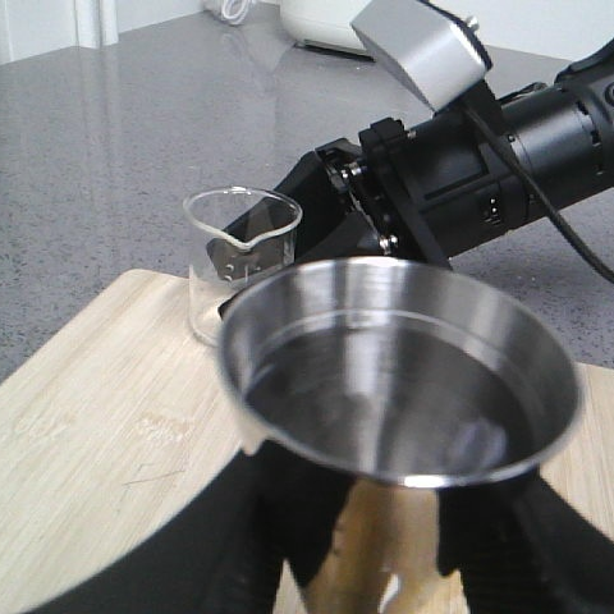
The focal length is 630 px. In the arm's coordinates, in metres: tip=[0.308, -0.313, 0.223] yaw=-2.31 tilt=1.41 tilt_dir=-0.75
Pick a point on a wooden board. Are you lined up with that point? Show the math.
Wooden board: at (111, 427)
Spot straight below the gripper: (375, 460)
Offset right in the picture ≈ -0.088 m
Offset up in the picture ≈ 0.093 m
Picture right, in the arm's axes = (cos(yaw), sin(yaw)) = (cos(-2.31), sin(-2.31)) = (-0.674, -0.739)
Picture up, in the arm's axes = (-sin(yaw), cos(yaw)) = (0.739, -0.674)
Move = offset right × picture right + offset up × picture up = -0.088 × (-0.674, -0.739) + 0.093 × (0.739, -0.674) = (0.128, 0.002) m
Goal = tip + move = (0.308, -0.313) + (0.128, 0.002) = (0.436, -0.311) m
Distance to move = √(0.128² + 0.002²) = 0.128 m
Lined up (within 0.02 m)? 0.128 ≥ 0.02, so no
